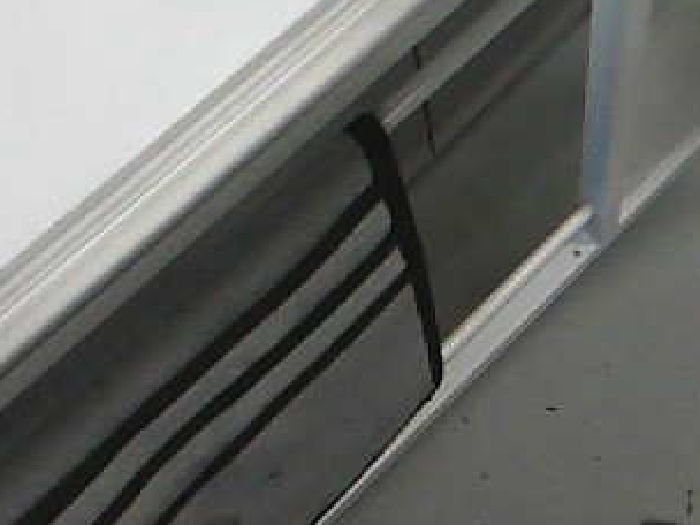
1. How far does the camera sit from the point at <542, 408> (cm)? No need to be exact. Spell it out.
One hundred eight centimetres
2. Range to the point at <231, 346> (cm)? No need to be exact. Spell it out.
Forty-two centimetres
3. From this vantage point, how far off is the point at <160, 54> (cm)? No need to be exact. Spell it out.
Twenty-eight centimetres
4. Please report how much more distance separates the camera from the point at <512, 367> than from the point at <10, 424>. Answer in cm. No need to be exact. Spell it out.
Seventy-four centimetres
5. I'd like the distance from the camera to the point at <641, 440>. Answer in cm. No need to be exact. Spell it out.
One hundred five centimetres
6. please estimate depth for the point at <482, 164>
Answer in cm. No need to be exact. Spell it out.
One hundred twenty centimetres
